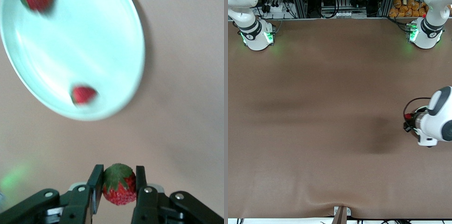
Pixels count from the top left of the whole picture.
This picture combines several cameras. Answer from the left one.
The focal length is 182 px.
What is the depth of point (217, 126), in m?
0.25
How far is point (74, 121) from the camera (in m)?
0.31
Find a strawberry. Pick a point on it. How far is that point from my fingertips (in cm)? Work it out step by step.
Where the fingertips would meet: pixel (119, 182), depth: about 16.4 cm
Strawberry: pixel (119, 184), depth: about 13.9 cm
Ahead = object depth - fingertip depth = 13.9 - 16.4 = -2.5 cm
Right of the fingertips: about 0.1 cm
Down from the fingertips: about -0.8 cm
Total distance = sqrt(ahead^2 + right^2 + down^2) = sqrt((-2.5)^2 + 0.1^2 + (-0.8)^2) = 2.6 cm
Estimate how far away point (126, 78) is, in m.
0.24
